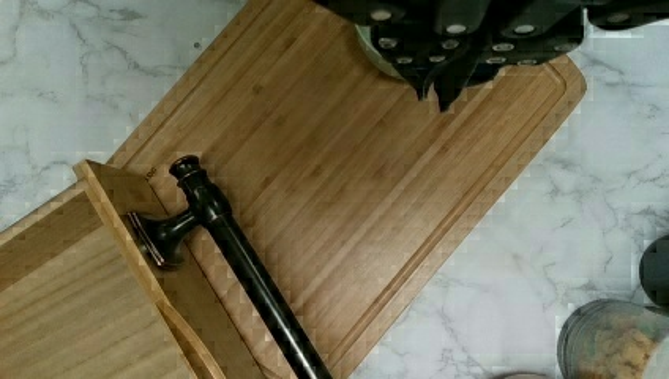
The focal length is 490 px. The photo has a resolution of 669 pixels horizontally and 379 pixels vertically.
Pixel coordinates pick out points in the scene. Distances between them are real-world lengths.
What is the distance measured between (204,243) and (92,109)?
0.603 feet

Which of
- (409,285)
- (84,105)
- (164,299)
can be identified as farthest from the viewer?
(84,105)

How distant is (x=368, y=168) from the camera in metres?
0.45

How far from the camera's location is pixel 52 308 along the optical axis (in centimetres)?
43.4

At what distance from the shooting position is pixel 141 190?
0.42 m

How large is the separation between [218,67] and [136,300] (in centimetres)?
22.6

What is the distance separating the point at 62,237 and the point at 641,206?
51.0cm

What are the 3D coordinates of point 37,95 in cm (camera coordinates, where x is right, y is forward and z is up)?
(-30.7, 49.1, 9.0)

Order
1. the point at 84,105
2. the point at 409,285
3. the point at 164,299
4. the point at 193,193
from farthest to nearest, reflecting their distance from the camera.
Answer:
the point at 84,105
the point at 409,285
the point at 193,193
the point at 164,299

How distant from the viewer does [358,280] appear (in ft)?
1.42

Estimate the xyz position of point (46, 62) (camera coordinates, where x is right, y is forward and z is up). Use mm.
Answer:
(-300, 495, 124)

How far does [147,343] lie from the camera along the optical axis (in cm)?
42.6

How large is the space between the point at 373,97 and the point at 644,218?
0.889ft

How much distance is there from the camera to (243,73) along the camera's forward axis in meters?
0.46

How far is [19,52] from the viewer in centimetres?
49.7

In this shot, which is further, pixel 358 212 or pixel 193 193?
pixel 358 212

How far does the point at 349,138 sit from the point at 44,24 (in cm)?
33.8

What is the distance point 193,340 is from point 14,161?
0.29 meters

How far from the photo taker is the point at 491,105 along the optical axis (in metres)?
0.44

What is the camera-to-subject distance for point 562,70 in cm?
44.6

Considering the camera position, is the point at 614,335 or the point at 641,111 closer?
the point at 614,335

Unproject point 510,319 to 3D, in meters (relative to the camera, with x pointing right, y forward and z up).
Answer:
(0.151, 0.437, -0.121)
